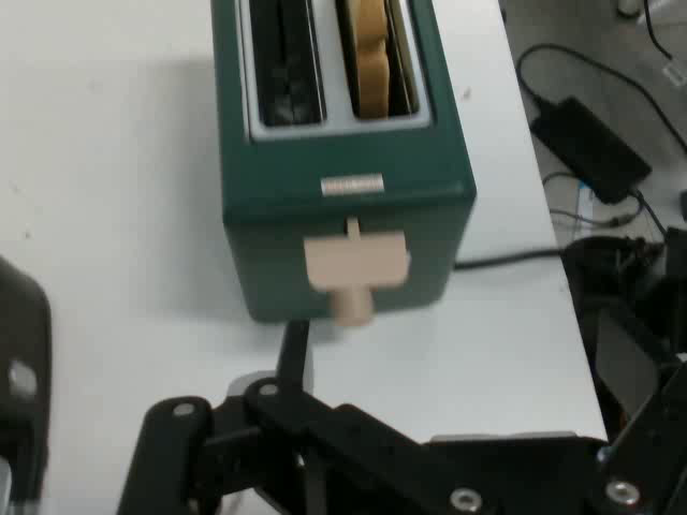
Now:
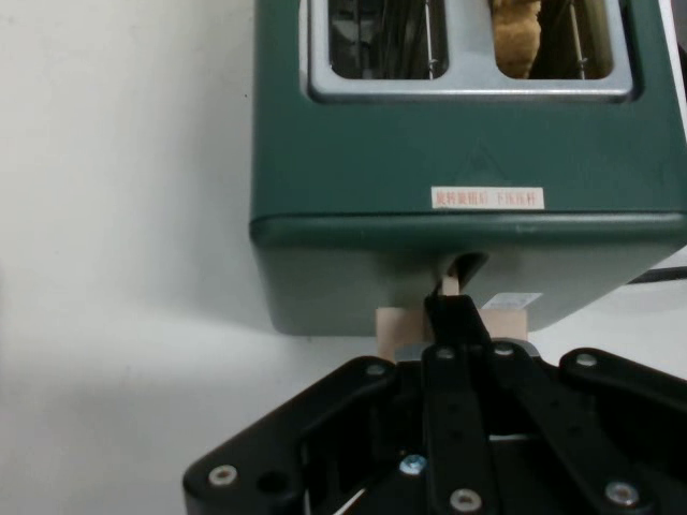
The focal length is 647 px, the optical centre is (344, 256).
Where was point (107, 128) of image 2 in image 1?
[119, 196]
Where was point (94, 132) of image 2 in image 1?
[110, 200]
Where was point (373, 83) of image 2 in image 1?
[284, 130]
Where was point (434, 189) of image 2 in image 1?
[323, 183]
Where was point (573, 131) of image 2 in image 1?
[399, 145]
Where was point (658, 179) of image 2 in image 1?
[448, 165]
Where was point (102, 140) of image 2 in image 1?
[116, 204]
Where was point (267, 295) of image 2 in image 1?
[240, 275]
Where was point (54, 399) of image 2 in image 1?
[96, 386]
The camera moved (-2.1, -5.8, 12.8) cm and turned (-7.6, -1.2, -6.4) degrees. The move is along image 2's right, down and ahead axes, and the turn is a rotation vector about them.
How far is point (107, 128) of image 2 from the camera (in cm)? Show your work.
Same point in image 1: (119, 196)
Lens distortion: small
Without the rotation = (119, 196) rotated by (7.6, 1.2, 6.4) degrees = (142, 84)
Disparity in y = 84 − 128 = -44 px
Pixels from centre = 84 − 256 = -172 px
Depth = (focal length × move down − pixels from centre × move ahead) / disparity = (647 × (-5.8) − (-172) × 12.8) / (-44) = (-3752.6 − (-2201.6)) / (-44) = -1551 / (-44) = 35.2 cm
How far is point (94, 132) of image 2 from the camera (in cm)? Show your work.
Same point in image 1: (110, 200)
Lens distortion: small
Without the rotation = (110, 200) rotated by (7.6, 1.2, 6.4) degrees = (133, 87)
Disparity in y = 87 − 132 = -45 px
Pixels from centre = 87 − 256 = -169 px
Depth = (focal length × move down − pixels from centre × move ahead) / disparity = (647 × (-5.8) − (-169) × 12.8) / (-45) = (-3752.6 − (-2163.2)) / (-45) = -1589.4 / (-45) = 35.3 cm
